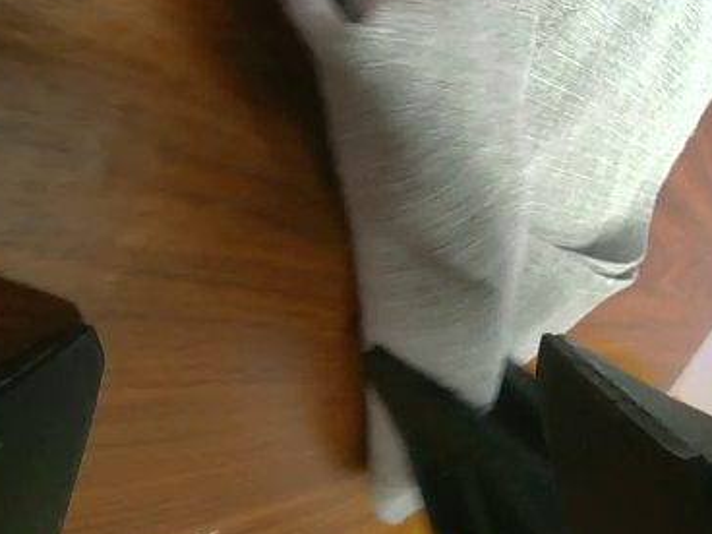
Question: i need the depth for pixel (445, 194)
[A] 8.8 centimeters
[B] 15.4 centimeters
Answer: B

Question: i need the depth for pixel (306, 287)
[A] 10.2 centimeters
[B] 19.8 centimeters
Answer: B

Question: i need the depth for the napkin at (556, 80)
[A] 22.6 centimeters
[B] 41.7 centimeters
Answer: A

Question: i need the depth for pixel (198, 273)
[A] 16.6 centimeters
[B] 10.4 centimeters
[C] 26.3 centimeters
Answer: A

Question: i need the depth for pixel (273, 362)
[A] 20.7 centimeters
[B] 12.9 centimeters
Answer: A

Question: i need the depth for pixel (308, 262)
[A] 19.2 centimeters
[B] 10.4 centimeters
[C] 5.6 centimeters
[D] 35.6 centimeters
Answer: A

